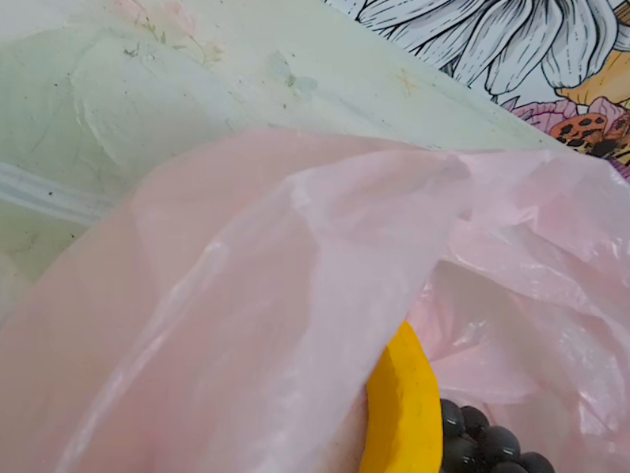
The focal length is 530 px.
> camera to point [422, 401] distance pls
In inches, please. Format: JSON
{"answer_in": 10.6}
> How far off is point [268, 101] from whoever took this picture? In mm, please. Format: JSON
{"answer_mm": 371}
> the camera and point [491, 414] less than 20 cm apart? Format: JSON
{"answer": false}
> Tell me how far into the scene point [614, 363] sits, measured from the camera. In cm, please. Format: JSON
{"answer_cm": 31.3}
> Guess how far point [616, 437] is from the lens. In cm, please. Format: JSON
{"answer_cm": 30.9}
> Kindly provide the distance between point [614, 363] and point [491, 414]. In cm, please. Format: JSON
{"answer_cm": 6.5}
